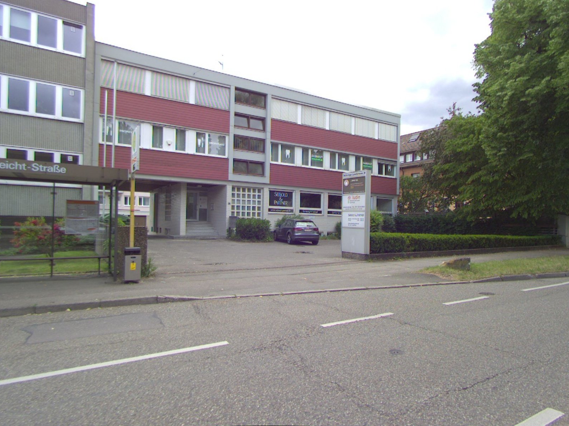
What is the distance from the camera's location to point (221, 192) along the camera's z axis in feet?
76.8

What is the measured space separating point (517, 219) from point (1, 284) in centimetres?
2632

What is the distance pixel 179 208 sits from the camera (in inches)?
890

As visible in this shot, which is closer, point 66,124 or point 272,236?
point 66,124

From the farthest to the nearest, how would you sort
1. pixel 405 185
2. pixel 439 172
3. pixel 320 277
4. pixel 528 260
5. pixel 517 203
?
pixel 405 185 > pixel 439 172 > pixel 517 203 > pixel 528 260 > pixel 320 277

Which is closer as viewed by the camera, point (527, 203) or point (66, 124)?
point (66, 124)

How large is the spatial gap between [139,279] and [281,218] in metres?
16.8

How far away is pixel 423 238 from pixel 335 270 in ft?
19.9

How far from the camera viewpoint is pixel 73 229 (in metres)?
8.58

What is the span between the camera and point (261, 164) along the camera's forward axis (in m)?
24.7

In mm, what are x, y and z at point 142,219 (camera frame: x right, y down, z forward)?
(-20521, 931, 49770)

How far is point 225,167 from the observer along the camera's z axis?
897 inches

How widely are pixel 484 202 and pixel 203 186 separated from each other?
733 inches

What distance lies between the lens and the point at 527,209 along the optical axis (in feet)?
68.3

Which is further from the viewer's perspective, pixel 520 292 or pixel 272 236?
pixel 272 236

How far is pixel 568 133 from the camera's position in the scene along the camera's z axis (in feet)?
56.0

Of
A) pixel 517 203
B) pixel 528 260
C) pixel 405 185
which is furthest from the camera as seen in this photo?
pixel 405 185

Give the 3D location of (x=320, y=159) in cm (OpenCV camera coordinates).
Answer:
(278, -398, 2726)

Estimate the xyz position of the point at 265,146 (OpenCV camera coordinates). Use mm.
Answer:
(-1313, -4434, 24412)

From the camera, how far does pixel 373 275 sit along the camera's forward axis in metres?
10.1

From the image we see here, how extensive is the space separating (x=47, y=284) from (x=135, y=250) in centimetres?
198

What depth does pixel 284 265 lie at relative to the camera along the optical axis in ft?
36.0

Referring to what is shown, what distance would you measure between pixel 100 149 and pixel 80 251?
638 cm
